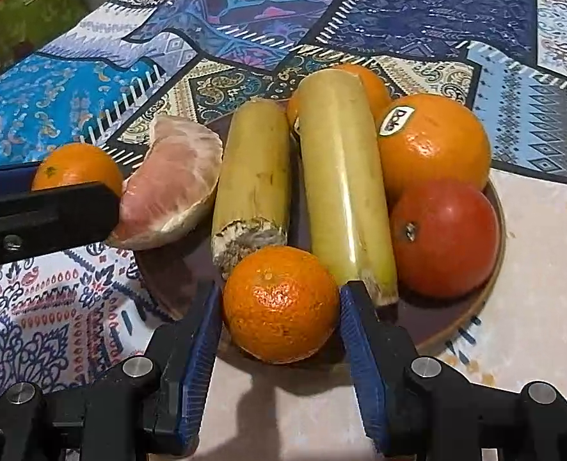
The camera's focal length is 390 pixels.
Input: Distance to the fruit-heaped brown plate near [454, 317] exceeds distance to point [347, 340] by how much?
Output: Just about 4.1 cm.
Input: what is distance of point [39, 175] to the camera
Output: The camera is 11.5 cm from point [39, 175].
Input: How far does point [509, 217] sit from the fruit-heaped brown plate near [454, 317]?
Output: Estimated: 8.2 cm.
